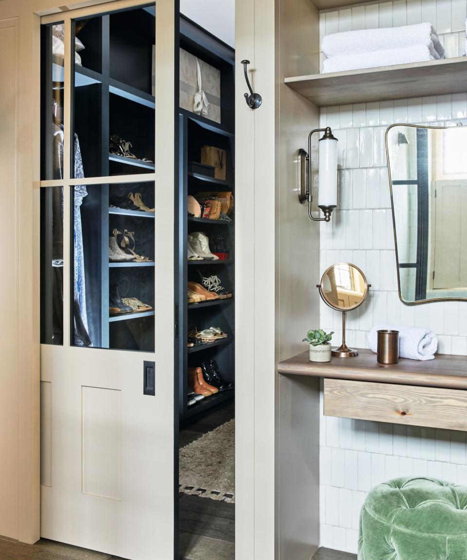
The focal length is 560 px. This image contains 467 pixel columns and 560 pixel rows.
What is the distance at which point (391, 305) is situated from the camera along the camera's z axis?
2311 mm

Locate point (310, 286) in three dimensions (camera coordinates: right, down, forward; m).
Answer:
(0.32, 0.03, 2.36)

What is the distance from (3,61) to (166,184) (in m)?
1.01

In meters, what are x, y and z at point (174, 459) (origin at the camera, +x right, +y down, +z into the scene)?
(-0.23, 0.71, 2.24)

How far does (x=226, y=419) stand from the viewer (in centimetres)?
454

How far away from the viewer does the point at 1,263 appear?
100 inches

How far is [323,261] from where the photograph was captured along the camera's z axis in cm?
245

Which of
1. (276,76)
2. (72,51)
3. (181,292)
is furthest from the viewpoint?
(181,292)

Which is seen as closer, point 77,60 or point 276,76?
point 276,76

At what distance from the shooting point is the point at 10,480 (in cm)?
254

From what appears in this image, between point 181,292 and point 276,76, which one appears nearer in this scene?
point 276,76

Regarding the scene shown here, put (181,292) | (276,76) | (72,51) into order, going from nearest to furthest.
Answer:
(276,76) → (72,51) → (181,292)

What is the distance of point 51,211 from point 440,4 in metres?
1.81

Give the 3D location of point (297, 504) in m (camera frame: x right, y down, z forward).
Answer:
(0.25, 0.89, 2.22)

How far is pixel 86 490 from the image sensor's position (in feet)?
7.92

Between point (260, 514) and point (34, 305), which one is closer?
point (260, 514)

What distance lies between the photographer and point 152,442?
2275 mm

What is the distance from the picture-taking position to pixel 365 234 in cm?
236

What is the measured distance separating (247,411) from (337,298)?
0.57m

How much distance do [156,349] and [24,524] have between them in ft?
3.46

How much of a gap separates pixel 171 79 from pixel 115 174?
0.45 m

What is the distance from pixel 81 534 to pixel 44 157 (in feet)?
5.45

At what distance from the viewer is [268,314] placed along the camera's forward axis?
79.3 inches
